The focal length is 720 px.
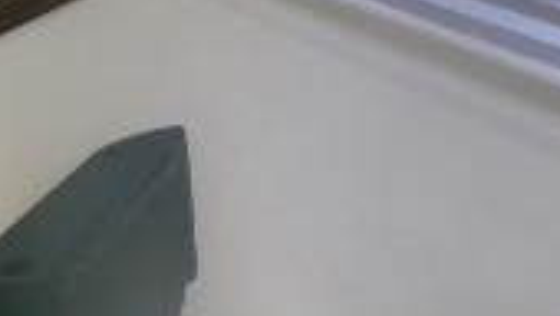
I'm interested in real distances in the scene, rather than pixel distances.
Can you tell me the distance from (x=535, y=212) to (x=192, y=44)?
16.1 cm

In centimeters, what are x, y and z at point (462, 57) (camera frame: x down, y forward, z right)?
(-3.4, 23.4, 6.2)

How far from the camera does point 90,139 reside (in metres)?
0.262

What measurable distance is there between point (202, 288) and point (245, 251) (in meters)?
0.015

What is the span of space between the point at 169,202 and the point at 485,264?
0.365ft

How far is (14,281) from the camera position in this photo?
0.070 metres

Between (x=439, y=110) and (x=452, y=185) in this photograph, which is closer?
(x=452, y=185)

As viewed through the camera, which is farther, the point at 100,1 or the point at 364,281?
the point at 100,1

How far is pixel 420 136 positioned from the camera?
8.61 inches

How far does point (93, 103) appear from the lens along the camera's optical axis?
0.278 meters

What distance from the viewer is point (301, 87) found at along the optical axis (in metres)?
0.254

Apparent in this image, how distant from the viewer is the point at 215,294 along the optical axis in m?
0.194

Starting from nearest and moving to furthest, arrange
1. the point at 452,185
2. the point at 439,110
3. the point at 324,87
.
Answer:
the point at 452,185, the point at 439,110, the point at 324,87

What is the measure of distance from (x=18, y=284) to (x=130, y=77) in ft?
0.733

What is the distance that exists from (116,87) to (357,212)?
0.123m

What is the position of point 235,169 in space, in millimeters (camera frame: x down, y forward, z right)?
(3, 230, -13)

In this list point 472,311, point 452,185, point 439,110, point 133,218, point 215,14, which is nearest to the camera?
point 133,218

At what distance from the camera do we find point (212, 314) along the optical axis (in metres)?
0.190

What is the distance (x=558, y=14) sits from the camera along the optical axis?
10.02 inches

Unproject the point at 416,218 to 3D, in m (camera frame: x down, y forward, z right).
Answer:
(0.017, 0.194, 0.038)

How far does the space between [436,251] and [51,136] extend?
15.0cm

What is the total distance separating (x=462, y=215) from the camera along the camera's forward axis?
190 mm
